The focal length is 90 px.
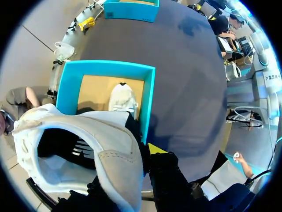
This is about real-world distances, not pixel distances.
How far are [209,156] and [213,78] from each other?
539mm

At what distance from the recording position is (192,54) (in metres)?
0.423

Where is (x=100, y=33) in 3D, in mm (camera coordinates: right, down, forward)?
(-219, -407, 355)

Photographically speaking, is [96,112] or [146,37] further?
[146,37]

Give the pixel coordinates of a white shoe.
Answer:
[107,166]

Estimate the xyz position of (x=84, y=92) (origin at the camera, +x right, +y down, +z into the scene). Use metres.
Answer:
(-0.241, -0.066, 0.349)

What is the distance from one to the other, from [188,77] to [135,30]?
38.5cm

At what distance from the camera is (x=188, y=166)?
43.2cm

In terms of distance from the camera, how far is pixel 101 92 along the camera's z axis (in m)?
0.361

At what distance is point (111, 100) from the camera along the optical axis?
30.4 cm

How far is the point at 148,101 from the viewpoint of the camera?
0.254 m

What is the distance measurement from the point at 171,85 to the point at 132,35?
1.098ft

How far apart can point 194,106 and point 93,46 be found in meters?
0.599

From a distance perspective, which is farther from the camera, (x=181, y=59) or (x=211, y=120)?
(x=211, y=120)

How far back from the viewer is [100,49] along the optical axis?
0.359 m

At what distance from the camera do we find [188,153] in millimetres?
427

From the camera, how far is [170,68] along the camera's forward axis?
1.324 feet

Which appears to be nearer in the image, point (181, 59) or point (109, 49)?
point (109, 49)
